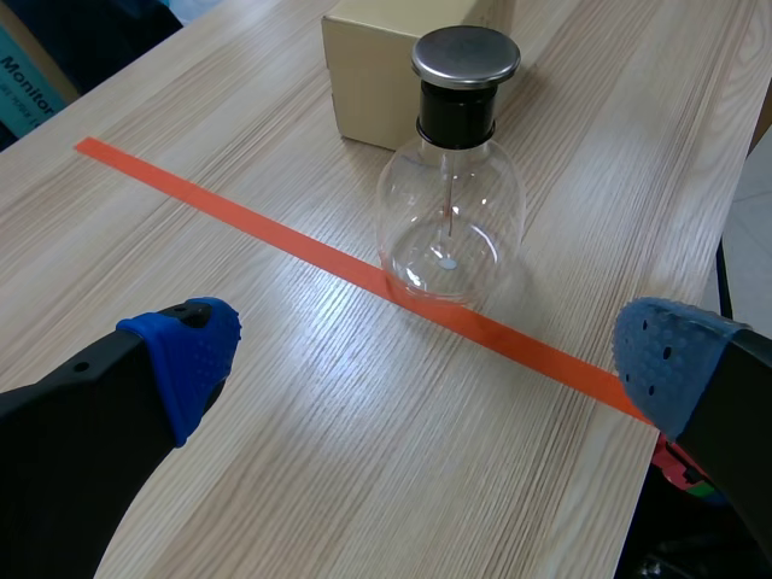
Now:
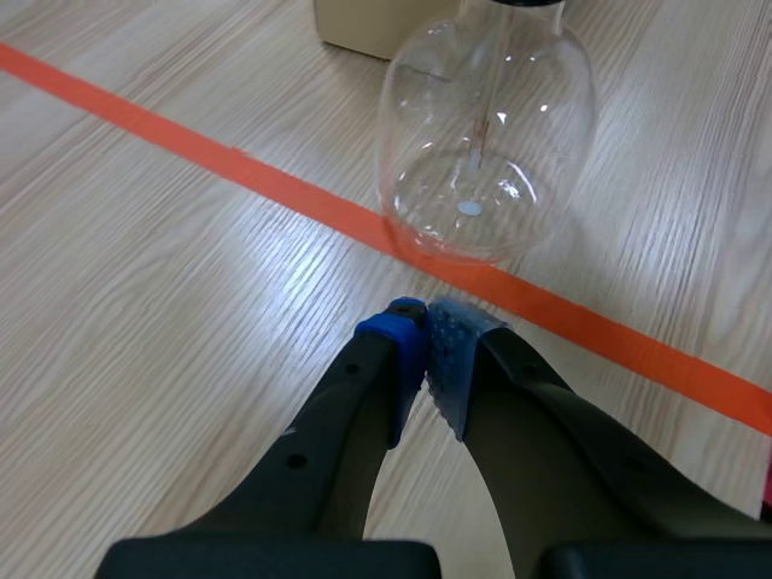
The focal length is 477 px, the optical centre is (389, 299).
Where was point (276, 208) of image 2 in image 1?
[306, 266]
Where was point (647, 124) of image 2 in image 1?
[589, 194]
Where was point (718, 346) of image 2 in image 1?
hidden
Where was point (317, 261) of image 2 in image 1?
[335, 304]
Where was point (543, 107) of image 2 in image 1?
[483, 201]
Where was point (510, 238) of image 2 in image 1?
[476, 285]
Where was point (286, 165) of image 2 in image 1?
[314, 233]
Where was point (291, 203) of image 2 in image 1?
[317, 262]
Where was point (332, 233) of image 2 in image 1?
[346, 284]
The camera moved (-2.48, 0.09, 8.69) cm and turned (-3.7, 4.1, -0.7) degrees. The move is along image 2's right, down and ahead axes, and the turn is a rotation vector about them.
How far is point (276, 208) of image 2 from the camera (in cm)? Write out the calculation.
Same point in image 1: (306, 266)
Lens distortion: small
With the camera's turn undone = (306, 266) rotated by (3.7, -4.1, 0.7) degrees = (270, 233)
Parallax in y = 233 − 208 = 25 px
Pixels from centre = 233 − 299 = -66 px
Depth = (focal length × move down − pixels from centre × move ahead) / parallax = (477 × 0.09 − (-66) × 8.69) / 25 = (42.93 − (-573.54)) / 25 = 616.47 / 25 = 24.7 cm
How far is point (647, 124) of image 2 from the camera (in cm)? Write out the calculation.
Same point in image 1: (589, 194)
Lens distortion: small
With the camera's turn undone = (589, 194) rotated by (3.7, -4.1, 0.7) degrees = (554, 167)
Parallax in x = 554 − 647 = -93 px
Pixels from centre = 554 − 389 = 165 px
Depth = (focal length × move right − pixels from centre × move ahead) / parallax = (477 × (-2.48) − 165 × 8.69) / (-93) = (-1182.96 − 1433.85) / (-93) = -2616.81 / (-93) = 28.1 cm
